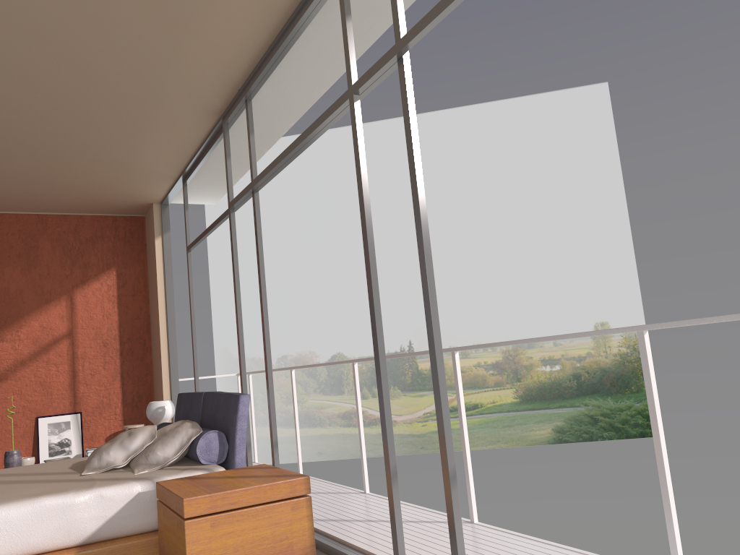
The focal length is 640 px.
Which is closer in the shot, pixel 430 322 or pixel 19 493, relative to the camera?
pixel 430 322

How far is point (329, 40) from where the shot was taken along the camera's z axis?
4218 mm

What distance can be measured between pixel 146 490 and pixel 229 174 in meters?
2.72

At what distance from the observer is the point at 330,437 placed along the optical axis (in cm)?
2391

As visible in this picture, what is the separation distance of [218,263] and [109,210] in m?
18.2

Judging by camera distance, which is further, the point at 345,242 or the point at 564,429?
the point at 345,242

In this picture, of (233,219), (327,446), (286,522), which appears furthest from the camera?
(327,446)

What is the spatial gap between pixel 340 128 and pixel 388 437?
23235 mm

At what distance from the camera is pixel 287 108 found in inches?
206

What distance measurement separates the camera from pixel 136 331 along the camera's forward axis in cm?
776

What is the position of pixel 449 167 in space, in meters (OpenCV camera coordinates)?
(3.01, -4.16, 24.18)

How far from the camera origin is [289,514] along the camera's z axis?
2.81 meters

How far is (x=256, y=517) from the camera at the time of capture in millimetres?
2745

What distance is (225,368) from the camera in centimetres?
2504

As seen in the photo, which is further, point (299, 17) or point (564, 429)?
point (564, 429)

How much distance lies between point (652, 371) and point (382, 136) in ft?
75.4

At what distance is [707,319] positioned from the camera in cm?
239

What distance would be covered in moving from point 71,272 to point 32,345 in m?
0.93

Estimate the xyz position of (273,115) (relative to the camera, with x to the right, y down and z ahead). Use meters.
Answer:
(-0.80, -1.35, 5.34)

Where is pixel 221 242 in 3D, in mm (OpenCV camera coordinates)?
(-5953, -1405, 25688)

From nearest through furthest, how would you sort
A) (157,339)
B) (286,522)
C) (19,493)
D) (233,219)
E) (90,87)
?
1. (286,522)
2. (19,493)
3. (90,87)
4. (233,219)
5. (157,339)

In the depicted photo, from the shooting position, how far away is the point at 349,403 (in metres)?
23.9

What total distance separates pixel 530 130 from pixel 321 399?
12718mm
